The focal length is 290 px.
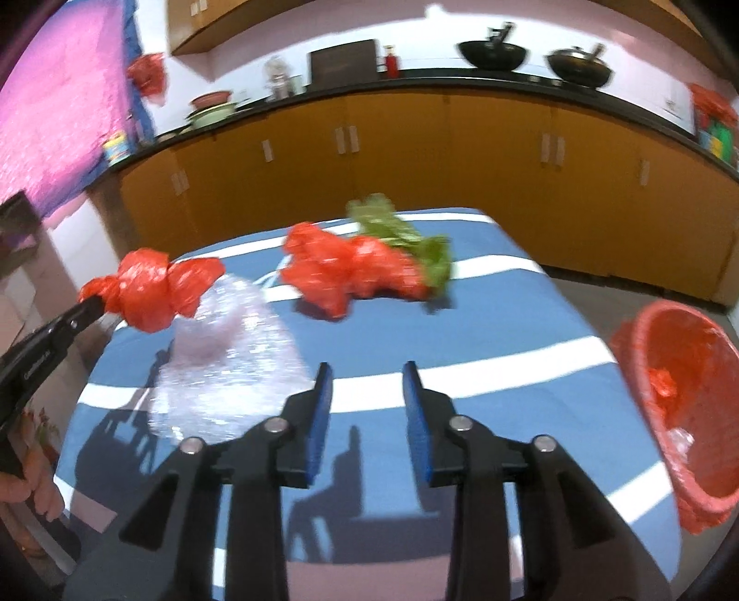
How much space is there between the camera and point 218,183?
125.0cm

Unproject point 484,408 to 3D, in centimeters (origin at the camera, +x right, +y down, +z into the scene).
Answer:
(7.7, 7.1, 16.7)

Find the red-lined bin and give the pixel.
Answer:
(683, 407)

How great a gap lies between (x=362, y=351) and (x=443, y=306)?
0.085 m

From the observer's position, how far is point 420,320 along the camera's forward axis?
240mm

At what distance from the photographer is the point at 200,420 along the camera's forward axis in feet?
0.523

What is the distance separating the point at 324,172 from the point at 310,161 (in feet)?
0.268

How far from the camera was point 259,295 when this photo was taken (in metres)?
0.245

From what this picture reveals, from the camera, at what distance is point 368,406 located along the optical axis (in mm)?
182

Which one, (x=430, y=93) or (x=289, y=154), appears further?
(x=289, y=154)

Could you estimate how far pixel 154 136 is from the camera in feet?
3.711

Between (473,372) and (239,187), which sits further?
(239,187)

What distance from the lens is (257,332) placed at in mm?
217

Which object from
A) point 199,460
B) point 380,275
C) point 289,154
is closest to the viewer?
point 199,460

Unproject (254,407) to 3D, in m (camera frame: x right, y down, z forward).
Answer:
(-0.079, 0.074, 0.178)

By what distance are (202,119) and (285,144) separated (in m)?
0.883

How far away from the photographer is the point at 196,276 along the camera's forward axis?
174 mm

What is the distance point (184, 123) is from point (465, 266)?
2111 millimetres

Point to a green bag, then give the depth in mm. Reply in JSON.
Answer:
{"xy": [406, 240], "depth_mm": 288}
